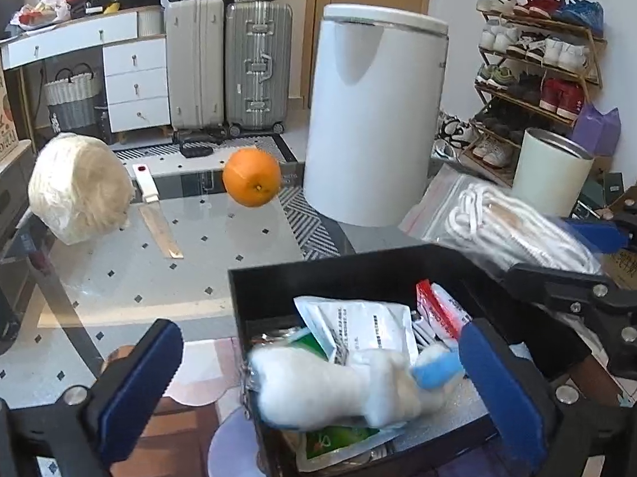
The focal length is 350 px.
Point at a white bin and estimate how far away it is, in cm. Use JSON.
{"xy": [381, 59], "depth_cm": 27.9}
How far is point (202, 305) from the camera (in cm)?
25.3
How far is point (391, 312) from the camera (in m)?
0.195
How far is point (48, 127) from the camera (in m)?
1.581
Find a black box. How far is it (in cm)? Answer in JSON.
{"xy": [263, 294], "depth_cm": 19.1}
